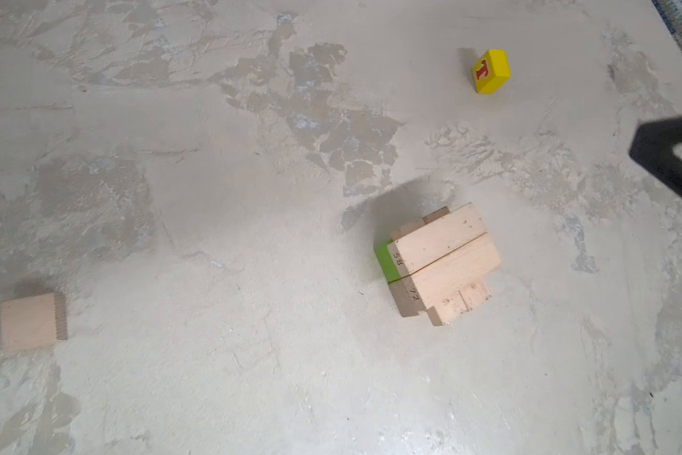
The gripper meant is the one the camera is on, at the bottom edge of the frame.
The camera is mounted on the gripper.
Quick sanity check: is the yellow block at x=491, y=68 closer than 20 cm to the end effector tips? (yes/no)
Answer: no
